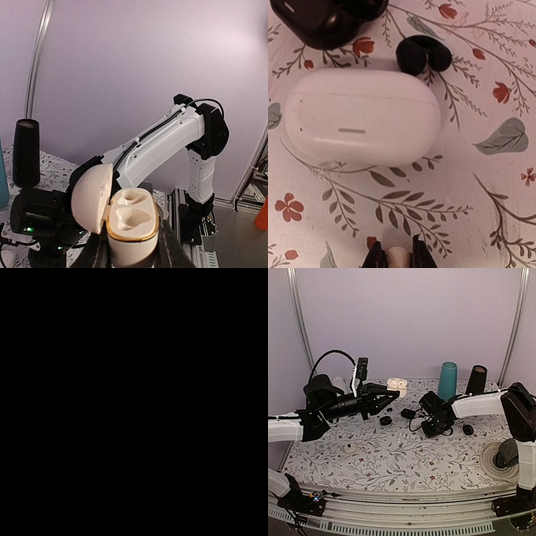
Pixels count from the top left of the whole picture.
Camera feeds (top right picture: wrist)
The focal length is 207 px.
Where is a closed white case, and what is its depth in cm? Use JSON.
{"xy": [361, 116], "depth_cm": 7.5}
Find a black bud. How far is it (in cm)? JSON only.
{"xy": [423, 54], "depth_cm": 8.8}
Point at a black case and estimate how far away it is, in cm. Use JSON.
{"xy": [320, 21], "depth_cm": 7.6}
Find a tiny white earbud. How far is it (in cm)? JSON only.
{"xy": [397, 264], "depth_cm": 8.1}
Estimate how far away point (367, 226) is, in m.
0.097
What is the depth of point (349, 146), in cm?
7.6
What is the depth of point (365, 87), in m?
0.076
